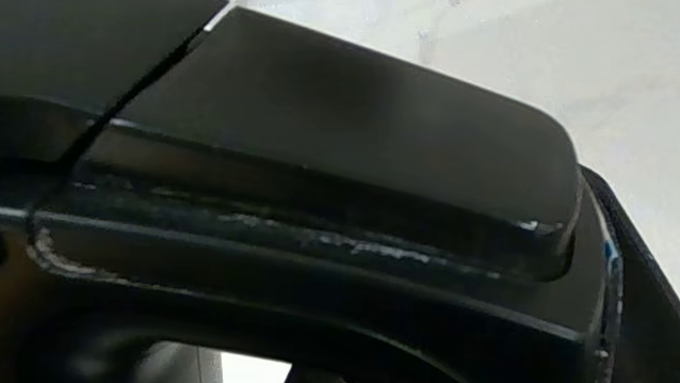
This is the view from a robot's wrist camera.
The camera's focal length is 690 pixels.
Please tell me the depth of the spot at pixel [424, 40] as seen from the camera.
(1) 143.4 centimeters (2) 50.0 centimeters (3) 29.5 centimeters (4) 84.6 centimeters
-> 3
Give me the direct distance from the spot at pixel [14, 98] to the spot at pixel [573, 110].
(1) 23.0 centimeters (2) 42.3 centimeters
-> 1
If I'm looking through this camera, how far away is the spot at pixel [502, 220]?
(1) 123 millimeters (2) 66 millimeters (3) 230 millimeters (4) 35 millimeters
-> 2
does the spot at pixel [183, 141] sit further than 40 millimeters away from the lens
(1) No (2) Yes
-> 2
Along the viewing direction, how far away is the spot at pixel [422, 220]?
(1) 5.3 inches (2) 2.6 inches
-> 2
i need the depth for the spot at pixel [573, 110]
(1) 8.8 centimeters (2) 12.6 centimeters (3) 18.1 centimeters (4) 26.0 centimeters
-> 4
